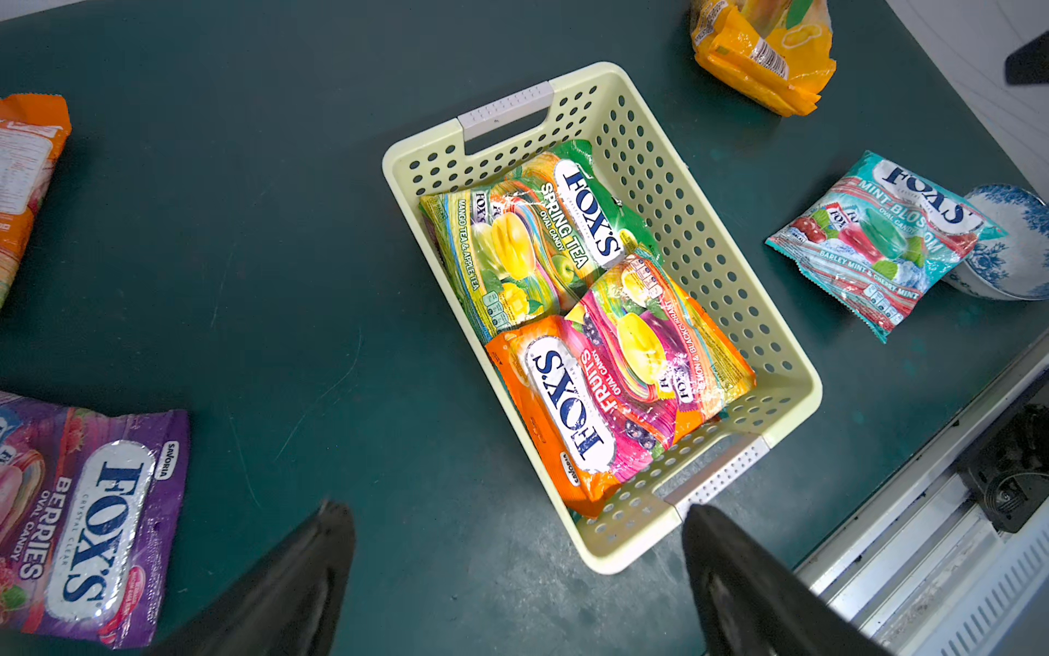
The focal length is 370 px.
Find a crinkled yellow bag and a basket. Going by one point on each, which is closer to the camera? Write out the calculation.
Crinkled yellow bag: pixel (759, 42), depth ≈ 36.1 cm
Basket: pixel (599, 110), depth ≈ 32.6 cm
Compare the depths: 32.6 < 36.1
Answer: basket
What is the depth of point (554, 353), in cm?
26.9
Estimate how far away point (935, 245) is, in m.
0.348
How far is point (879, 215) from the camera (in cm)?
35.7
